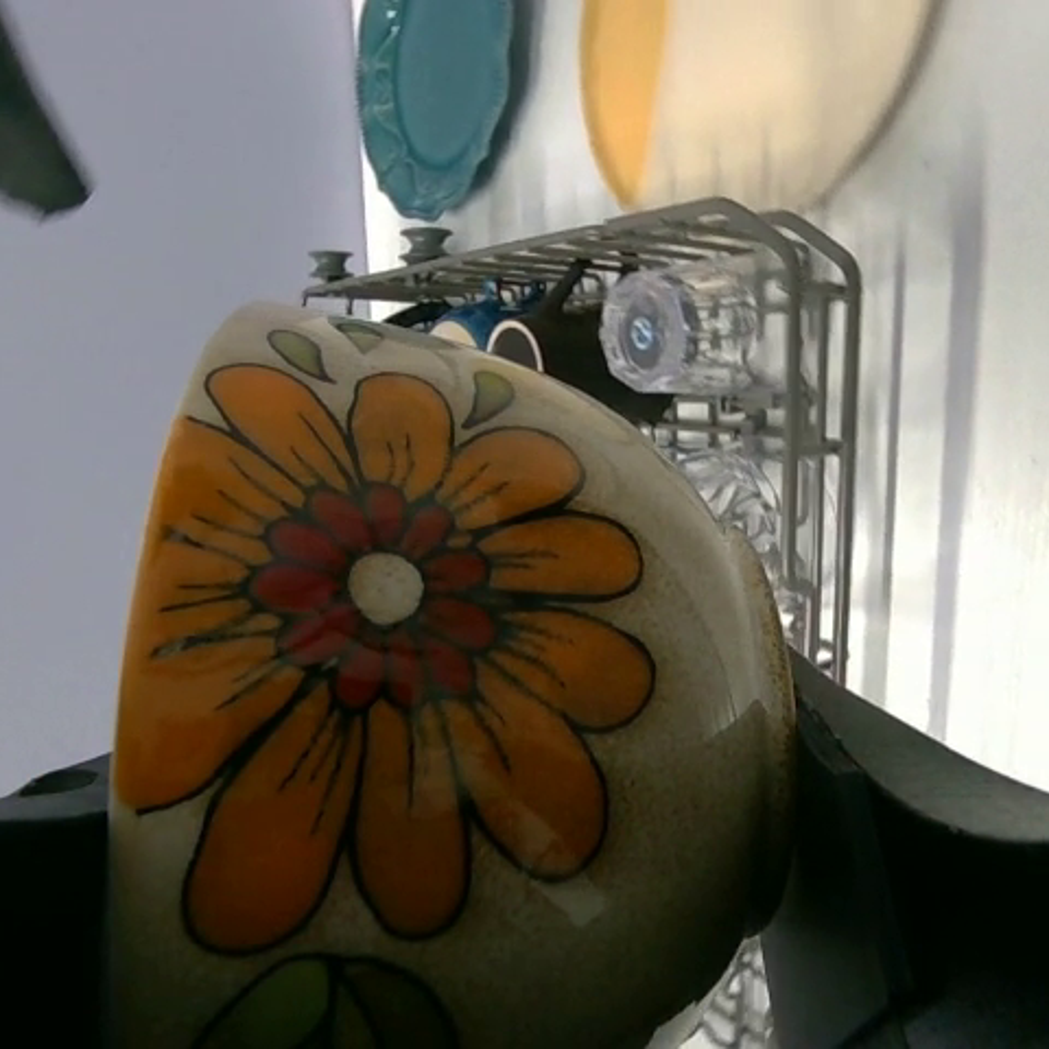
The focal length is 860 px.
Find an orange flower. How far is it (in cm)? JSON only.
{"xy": [361, 654], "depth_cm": 7.3}
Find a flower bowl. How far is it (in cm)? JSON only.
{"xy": [455, 748], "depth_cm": 7.3}
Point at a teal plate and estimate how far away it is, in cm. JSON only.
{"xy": [435, 55], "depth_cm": 57.4}
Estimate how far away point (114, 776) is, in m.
0.063
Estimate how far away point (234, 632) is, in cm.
6.9
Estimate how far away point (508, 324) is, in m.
0.410
